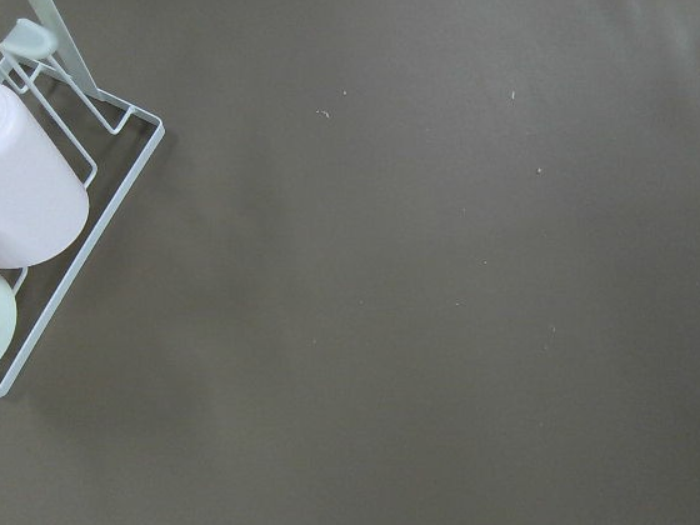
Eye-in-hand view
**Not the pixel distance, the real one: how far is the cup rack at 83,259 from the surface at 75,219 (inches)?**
3.7 in.

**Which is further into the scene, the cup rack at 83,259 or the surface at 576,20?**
The surface at 576,20.

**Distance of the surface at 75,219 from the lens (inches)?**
12.9 in.

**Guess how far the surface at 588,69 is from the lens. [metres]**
0.526 m.

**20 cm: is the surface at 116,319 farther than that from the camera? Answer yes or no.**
Yes.

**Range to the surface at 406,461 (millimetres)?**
407 mm.

